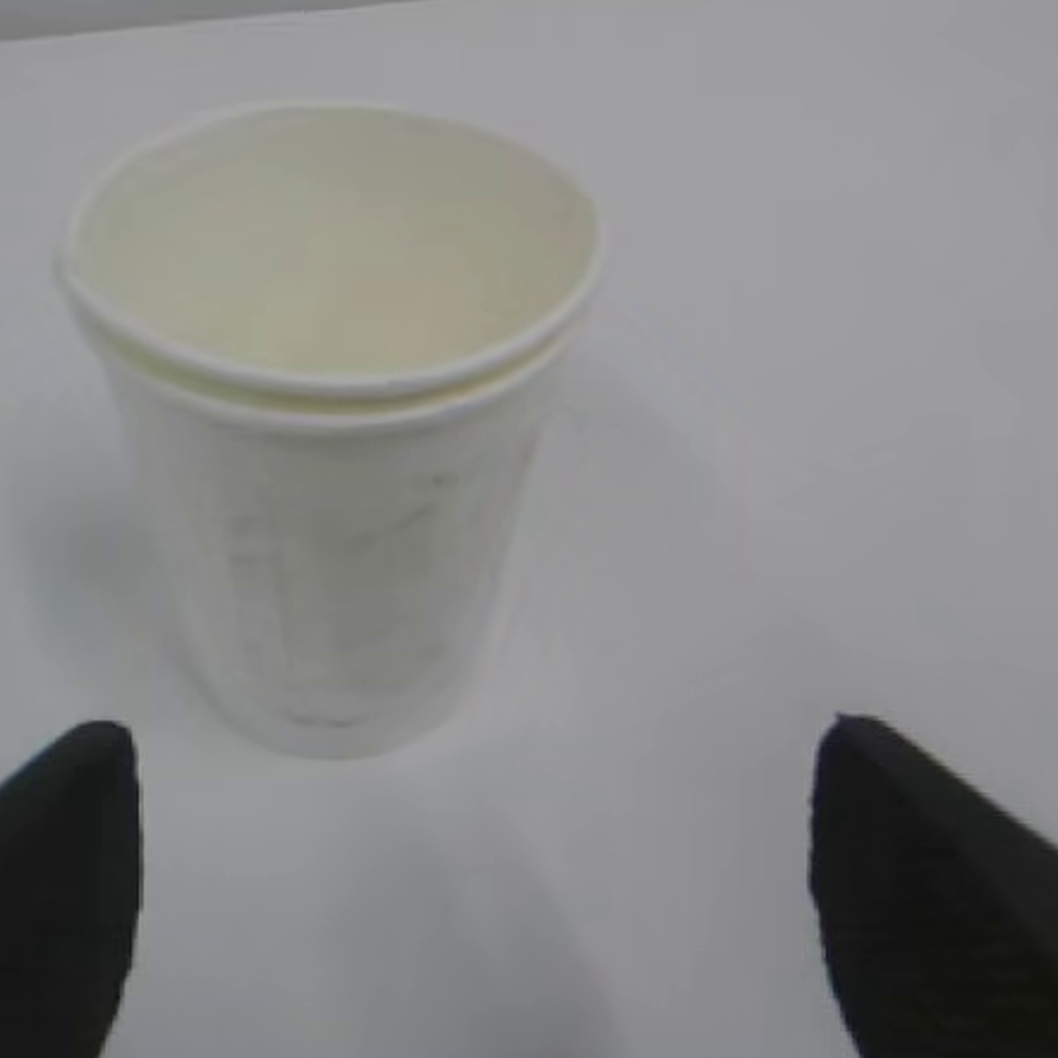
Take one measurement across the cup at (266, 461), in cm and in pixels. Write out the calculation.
Real span ≈ 9.9 cm
Edges: (200, 674), (378, 108)
Apparent span = √((378 − 200)² + (674 − 108)²) = 593 px
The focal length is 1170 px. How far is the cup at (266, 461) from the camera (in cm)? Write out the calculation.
Distance = focal length × real span ÷ apparent span = 1170 × 9.9 ÷ 593 = 19.5 cm
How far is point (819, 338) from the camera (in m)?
0.310
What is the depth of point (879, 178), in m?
0.379
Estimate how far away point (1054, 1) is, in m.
0.509
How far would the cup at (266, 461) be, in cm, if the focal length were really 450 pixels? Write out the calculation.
Distance = focal length × real span ÷ apparent span = 450 × 9.9 ÷ 593 = 7.5 cm
